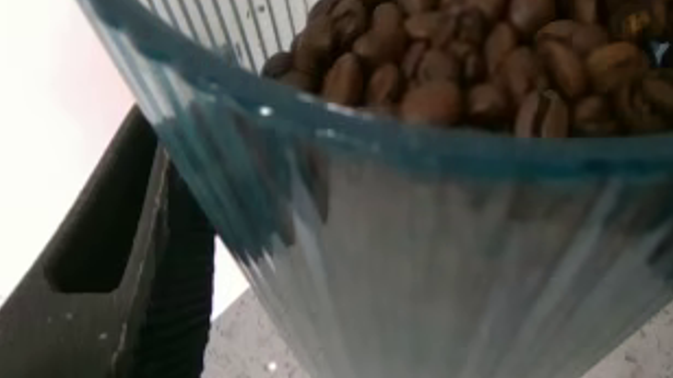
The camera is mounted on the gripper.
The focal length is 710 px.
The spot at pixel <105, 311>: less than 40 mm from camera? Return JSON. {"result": false}
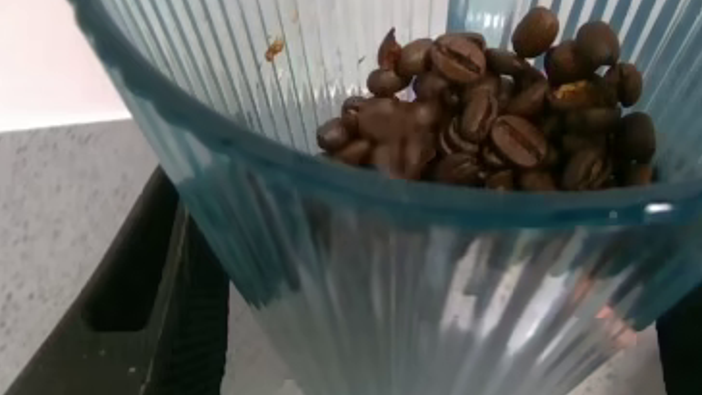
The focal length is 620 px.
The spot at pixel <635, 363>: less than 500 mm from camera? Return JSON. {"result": true}
